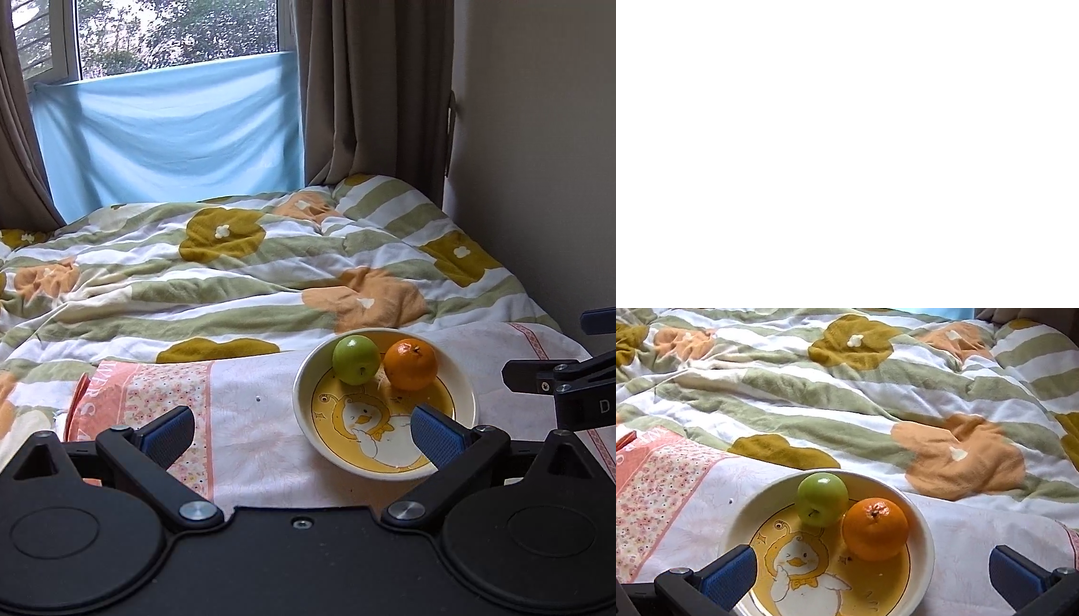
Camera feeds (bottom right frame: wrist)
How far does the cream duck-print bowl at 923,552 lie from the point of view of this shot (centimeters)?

Roughly 32.4 centimeters

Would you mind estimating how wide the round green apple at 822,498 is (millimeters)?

Roughly 53 millimeters

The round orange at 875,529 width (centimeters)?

Roughly 6.2 centimeters

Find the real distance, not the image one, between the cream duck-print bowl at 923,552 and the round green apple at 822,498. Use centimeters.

Roughly 10.8 centimeters

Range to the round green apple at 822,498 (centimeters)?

Roughly 34.4 centimeters

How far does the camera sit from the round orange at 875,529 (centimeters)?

Roughly 31.5 centimeters

